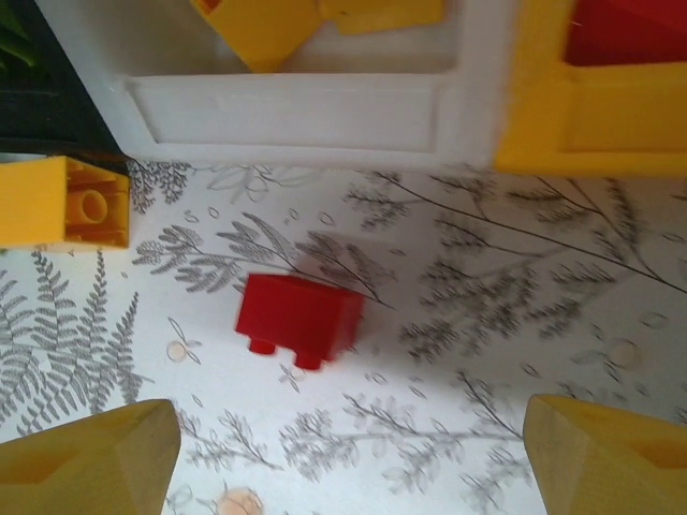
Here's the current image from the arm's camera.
Turn the image upside down: which of the yellow lego at <64, 203> or the loose red lego at <297, 315> would now appear lower?
the yellow lego

If the image were flipped so that up becomes down, which side of the loose red lego at <297, 315> would the yellow lego at <64, 203> be on, left or right?
left

Should I advise someone starting from the loose red lego at <297, 315> to search to the left in the image for the yellow lego at <64, 203>?
yes

